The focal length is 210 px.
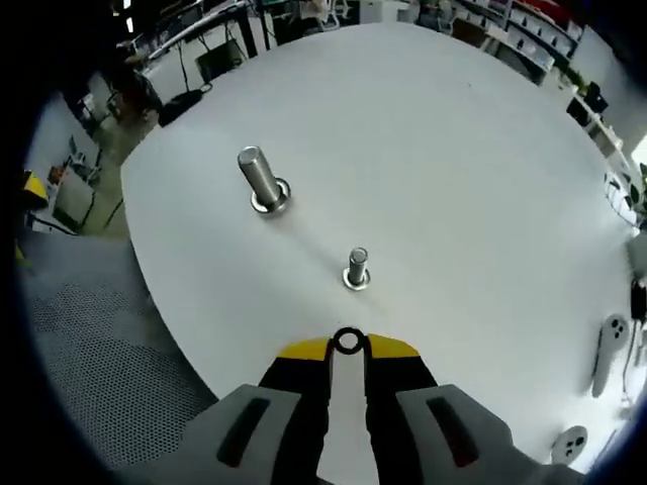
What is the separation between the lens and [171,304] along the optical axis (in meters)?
0.158

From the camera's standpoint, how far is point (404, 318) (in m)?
0.152

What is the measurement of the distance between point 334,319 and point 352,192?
0.112 m

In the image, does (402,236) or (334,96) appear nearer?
(402,236)

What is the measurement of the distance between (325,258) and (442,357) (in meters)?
0.126

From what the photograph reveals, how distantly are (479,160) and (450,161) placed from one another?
0.048m

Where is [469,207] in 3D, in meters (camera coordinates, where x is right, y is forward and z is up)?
(0.130, 0.185, 0.035)

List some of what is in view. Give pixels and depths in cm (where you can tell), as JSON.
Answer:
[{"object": "smaller threaded stud", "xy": [356, 269]}, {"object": "larger threaded stud", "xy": [258, 180], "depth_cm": 14.5}]

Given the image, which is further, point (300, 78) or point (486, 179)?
point (300, 78)

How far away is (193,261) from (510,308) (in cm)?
30.8

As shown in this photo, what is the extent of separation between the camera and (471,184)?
7.66 inches

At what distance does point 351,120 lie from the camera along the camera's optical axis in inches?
9.10

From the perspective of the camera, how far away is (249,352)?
144mm

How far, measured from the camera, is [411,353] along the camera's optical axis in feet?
0.266

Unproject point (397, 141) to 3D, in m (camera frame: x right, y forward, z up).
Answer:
(0.066, 0.216, 0.113)

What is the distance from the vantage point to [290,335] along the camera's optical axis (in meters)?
0.150

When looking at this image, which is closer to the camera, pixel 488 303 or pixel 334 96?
pixel 488 303

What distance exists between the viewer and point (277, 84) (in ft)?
0.927
